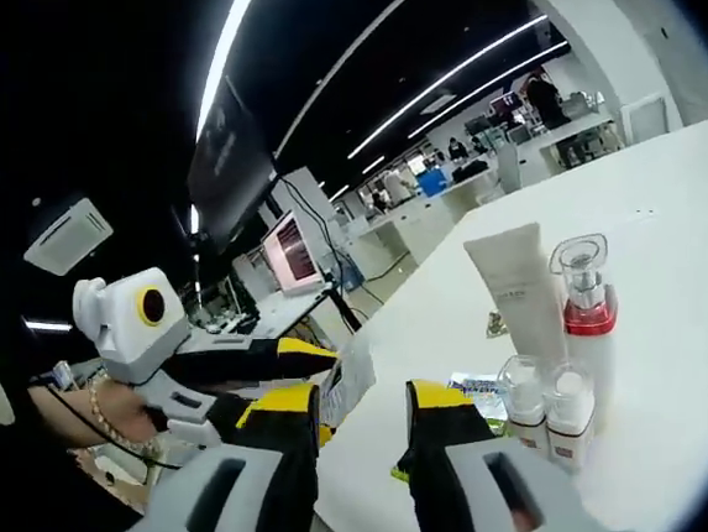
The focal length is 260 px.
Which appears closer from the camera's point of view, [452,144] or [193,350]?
[193,350]

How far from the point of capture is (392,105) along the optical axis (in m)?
4.26

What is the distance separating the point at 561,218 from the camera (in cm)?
47.9

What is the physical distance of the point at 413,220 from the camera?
2.95 m

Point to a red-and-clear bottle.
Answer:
(586, 309)

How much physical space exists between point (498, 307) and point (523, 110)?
16.813ft

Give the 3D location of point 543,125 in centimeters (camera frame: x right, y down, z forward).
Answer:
(307.7, -233.4, 298.5)

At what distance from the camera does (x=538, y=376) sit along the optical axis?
0.11 metres

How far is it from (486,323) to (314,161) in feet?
17.60

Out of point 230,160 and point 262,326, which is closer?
point 230,160

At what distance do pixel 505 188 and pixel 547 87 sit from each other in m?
2.76

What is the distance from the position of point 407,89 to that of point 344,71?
5.305ft

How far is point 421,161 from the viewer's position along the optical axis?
5186 mm

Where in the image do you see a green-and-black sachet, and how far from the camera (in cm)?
(478, 386), 26.7 cm

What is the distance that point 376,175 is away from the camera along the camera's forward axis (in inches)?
209.30

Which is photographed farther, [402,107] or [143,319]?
[402,107]

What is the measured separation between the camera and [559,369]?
10.5 centimetres

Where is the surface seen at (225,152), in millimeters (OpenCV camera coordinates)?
(-375, -329, 643)

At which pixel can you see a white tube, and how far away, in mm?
(520, 297), 155 mm

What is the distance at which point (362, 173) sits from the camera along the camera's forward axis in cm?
535.2
